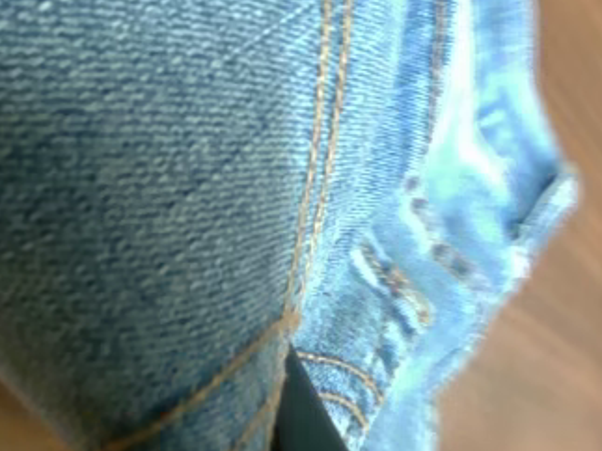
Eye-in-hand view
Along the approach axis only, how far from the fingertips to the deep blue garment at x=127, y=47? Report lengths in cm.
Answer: 2.0 centimeters
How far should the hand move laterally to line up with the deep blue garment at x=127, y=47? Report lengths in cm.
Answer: 1.4 centimeters left
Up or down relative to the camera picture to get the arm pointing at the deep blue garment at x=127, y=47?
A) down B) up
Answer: B
